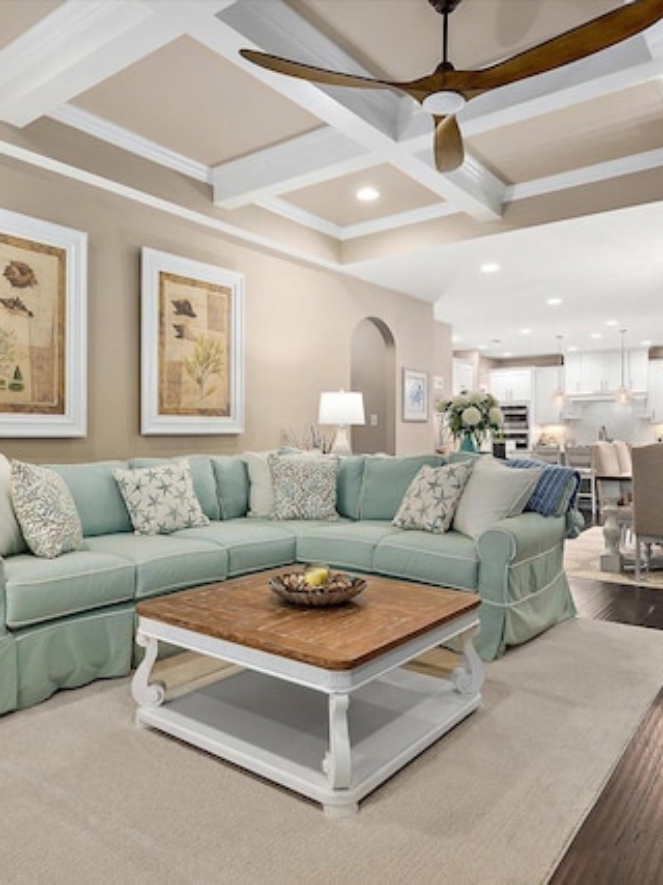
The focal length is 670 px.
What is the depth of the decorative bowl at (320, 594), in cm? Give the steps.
Opposite edges: (269, 585), (366, 587)
True span ≈ 36.0 cm
Apparent span = √((366 - 269)² + (587 - 585)²) = 97 px
Depth = focal length · true span / apparent span = 670 · 36.0 / 97 = 248.7 cm
